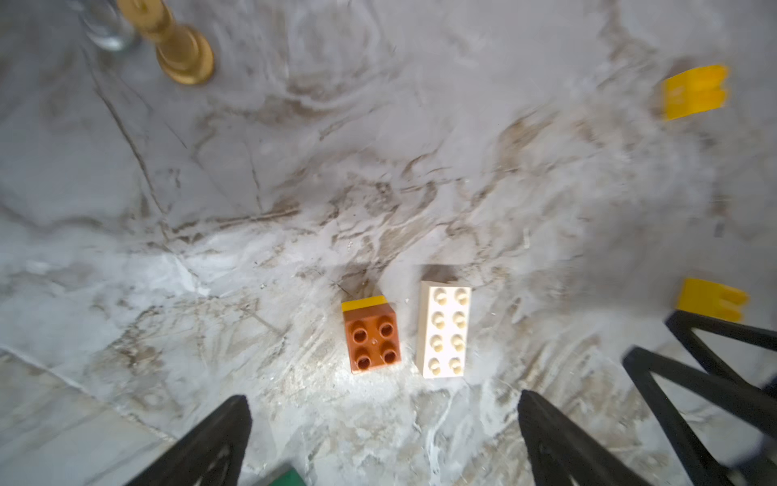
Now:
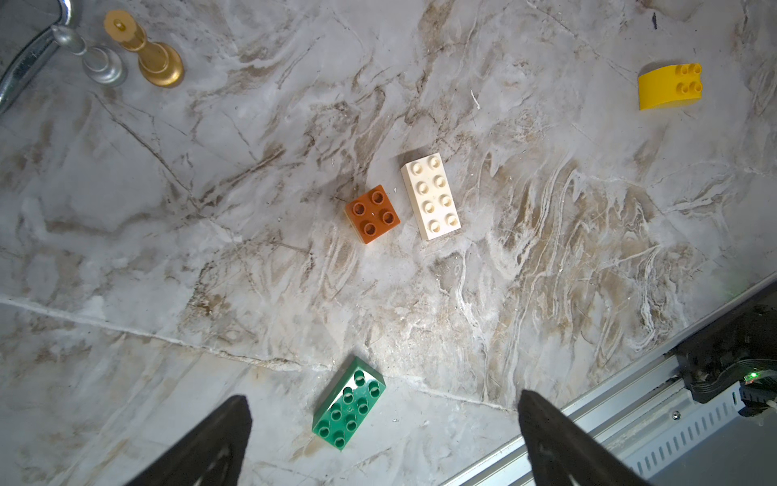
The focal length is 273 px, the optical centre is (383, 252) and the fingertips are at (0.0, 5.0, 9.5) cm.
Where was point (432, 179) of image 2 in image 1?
[452, 314]
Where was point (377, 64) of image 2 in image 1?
[439, 158]
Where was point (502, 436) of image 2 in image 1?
out of view
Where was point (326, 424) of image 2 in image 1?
out of view
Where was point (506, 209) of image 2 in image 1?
[513, 362]
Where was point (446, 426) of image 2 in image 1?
out of view
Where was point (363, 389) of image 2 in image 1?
out of view
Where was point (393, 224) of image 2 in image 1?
[392, 363]
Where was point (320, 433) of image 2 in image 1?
out of view
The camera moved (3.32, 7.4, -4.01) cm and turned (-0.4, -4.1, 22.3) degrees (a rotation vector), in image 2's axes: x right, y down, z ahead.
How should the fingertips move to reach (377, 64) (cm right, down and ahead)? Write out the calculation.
In image 1: (439, 158)
Lens distortion: small, but non-square pixels can throw off triangulation
Depth by eye ≈ 23.9 cm
Right of the camera ≈ -0.6 cm
Down from the camera ≈ -15.4 cm
From the fingertips = (right, down, depth) - fingertips = (-0.6, -15.4, 23.9) - (0.0, 5.0, 9.5) = (-0.6, -20.4, 14.4) cm
Is that point where the fingertips would close? no
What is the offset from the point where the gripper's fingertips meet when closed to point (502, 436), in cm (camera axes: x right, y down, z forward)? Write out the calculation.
In image 1: out of view, so can't triangulate
Depth by eye ≈ 28.0 cm
Right of the camera ≈ 12.2 cm
Down from the camera ≈ 17.6 cm
From the fingertips = (right, down, depth) - fingertips = (12.2, 17.6, 28.0) - (0.0, 5.0, 9.5) = (12.2, 12.6, 18.5) cm
Is that point where the fingertips would close? no
